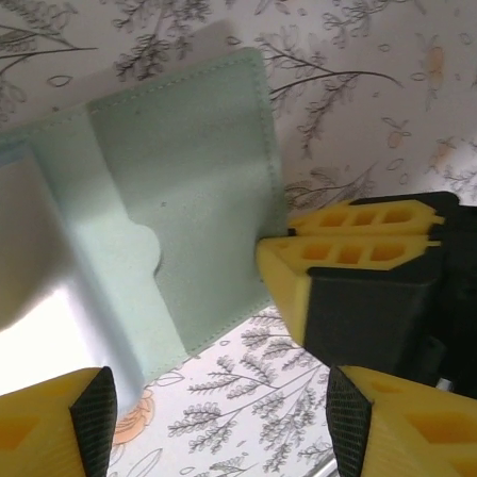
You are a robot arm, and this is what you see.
1. Is the sage-green wallet at [159, 173] at a distance of less than 93 mm from the tips of the gripper fingers? Write 1 for yes and 0 for no.
1
